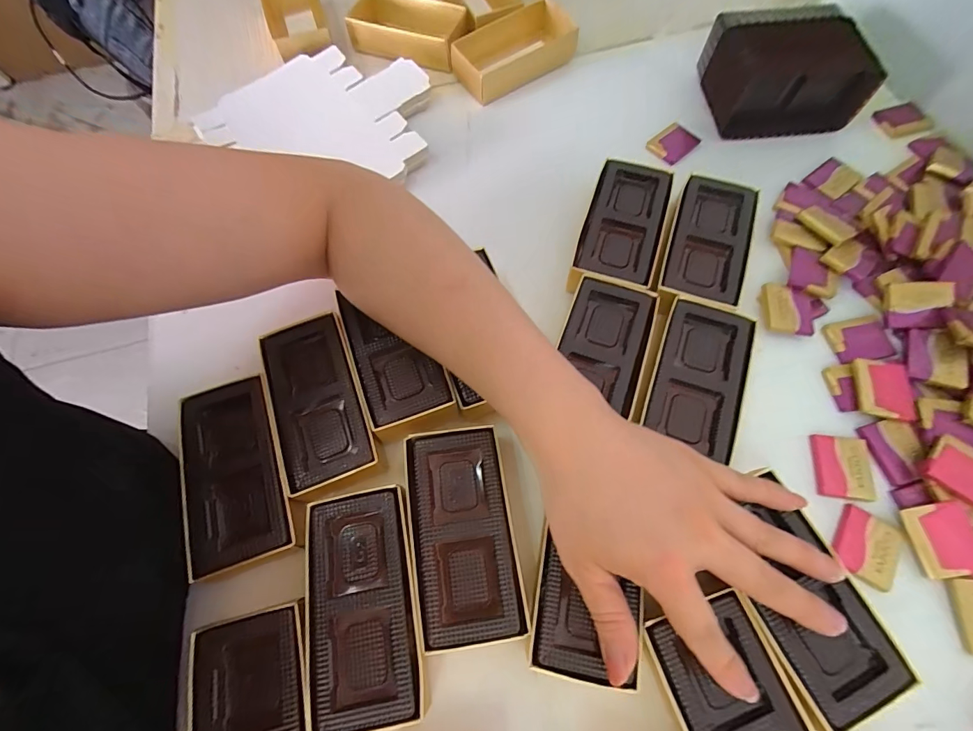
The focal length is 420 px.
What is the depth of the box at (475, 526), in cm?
25.4
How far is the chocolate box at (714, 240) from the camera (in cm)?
32.2
